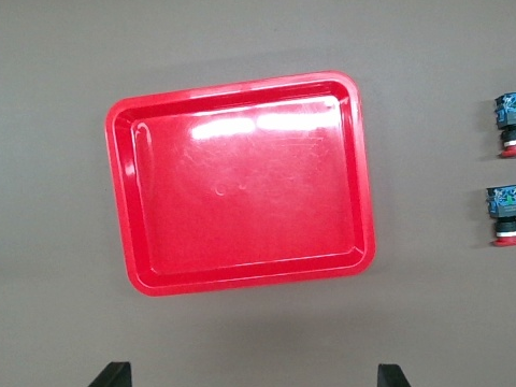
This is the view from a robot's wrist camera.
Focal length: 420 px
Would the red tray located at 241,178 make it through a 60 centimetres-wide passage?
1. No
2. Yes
2
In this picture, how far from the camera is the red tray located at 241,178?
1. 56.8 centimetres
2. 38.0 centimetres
1
